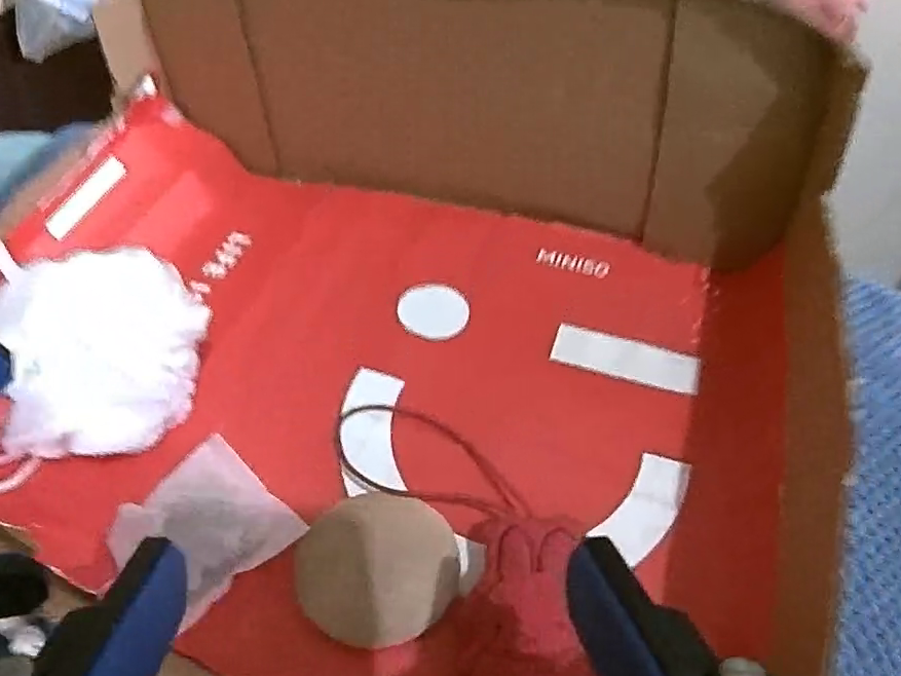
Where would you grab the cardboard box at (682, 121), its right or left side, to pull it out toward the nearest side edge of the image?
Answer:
Right.
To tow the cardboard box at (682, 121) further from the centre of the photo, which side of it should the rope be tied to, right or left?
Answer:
Right.
